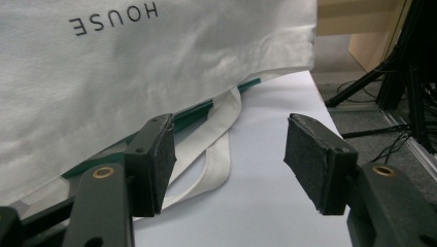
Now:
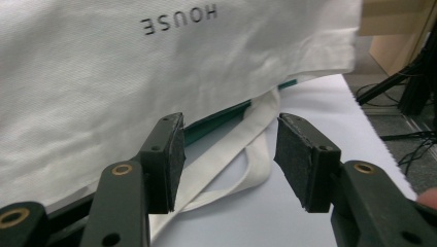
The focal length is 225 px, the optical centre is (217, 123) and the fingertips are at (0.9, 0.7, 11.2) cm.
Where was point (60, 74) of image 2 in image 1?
out of view
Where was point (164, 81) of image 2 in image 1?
[103, 84]
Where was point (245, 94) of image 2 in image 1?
[201, 94]
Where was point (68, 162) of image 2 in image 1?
out of view
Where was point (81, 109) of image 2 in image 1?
[4, 117]
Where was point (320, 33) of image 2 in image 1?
[279, 31]
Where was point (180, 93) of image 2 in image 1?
[125, 96]
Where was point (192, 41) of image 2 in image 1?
[132, 41]
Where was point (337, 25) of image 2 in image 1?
[295, 22]
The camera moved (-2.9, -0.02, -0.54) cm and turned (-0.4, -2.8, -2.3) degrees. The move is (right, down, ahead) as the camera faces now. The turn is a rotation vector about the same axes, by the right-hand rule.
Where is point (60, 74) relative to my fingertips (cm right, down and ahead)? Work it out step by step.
Match in image 1: out of view, so can't triangulate
Estimated depth ≈ 12.5 cm
Right of the camera ≈ -8.9 cm
Down from the camera ≈ -2.7 cm
Offset = (right, down, depth) − fingertips = (-8.9, -2.7, 12.5) − (0.9, 0.7, 11.2) = (-9.8, -3.4, 1.3) cm
Would the fingertips close on that exact spot? no
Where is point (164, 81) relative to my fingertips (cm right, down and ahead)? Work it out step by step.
Match in image 1: (103, 84)
Lens distortion: small
Without the rotation = (103, 84) rotated by (0.4, 2.8, 2.3) degrees = (118, 79)
Parallax in x = 118 − 164 = -46 px
Pixels from centre = 118 − 217 = -99 px
Depth = (focal length × move right − pixels from centre × move ahead) / parallax = (225 × (-2.9) − (-99) × (-0.54)) / (-46) = (-652.5 − 53.46) / (-46) = -705.96 / (-46) = 15.3 cm
Right of the camera = (x − centre x) × depth / focal length = (164 − 217) × 15.3 / 225 = -3.6 cm
Down from the camera = (y − centre y) × depth / focal length = (81 − 123) × 15.3 / 225 = -2.9 cm
Offset = (right, down, depth) − fingertips = (-3.6, -2.9, 15.3) − (0.9, 0.7, 11.2) = (-4.5, -3.6, 4.1) cm
Would the fingertips close on that exact spot? no
